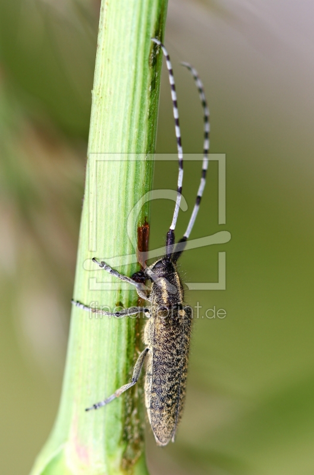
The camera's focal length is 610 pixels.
Q1. Tell me the actual length of the longhorn beetle. Tell me briefly.
A1. 3.1 centimeters end to end.

